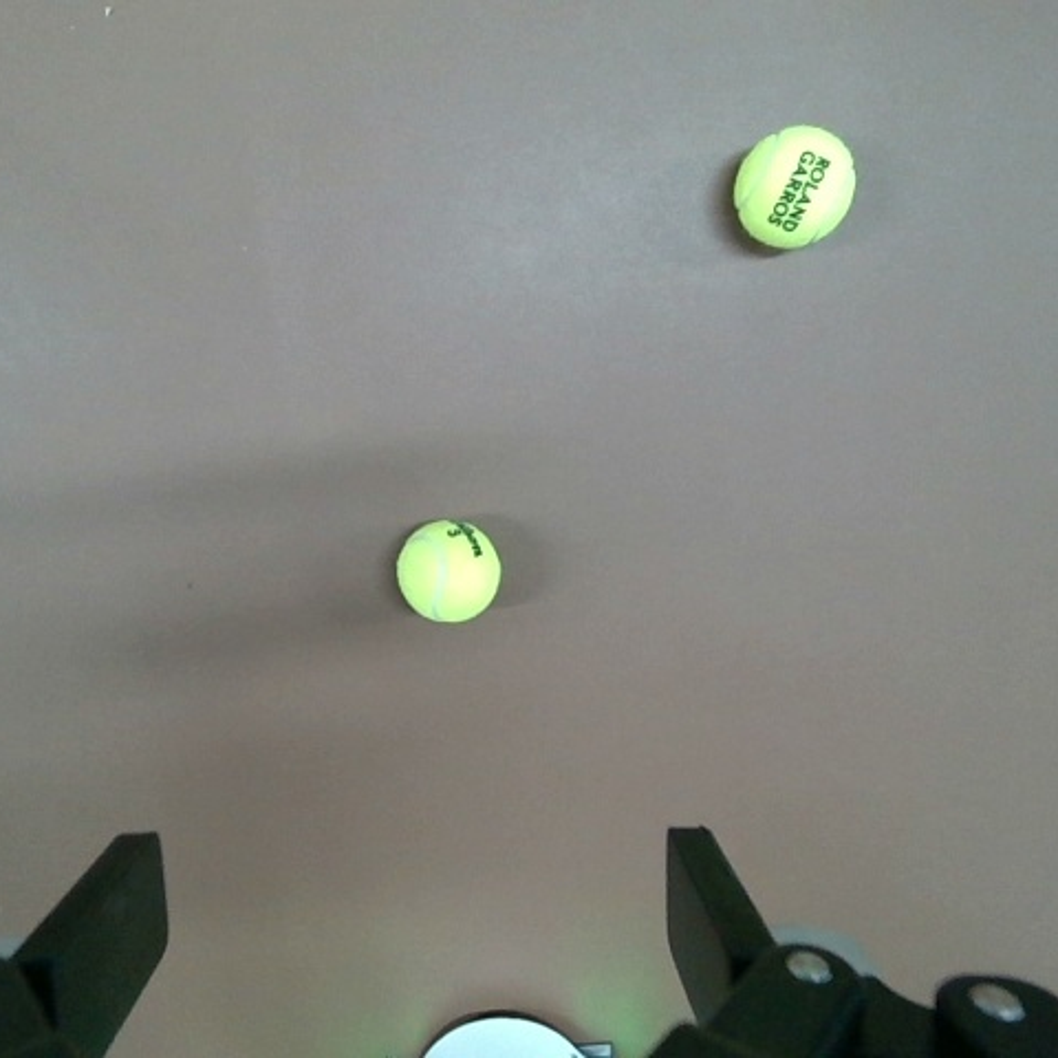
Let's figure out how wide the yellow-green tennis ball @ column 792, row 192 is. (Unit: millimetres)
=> 66 mm.
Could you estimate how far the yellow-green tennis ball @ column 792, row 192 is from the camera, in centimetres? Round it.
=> 48 cm.
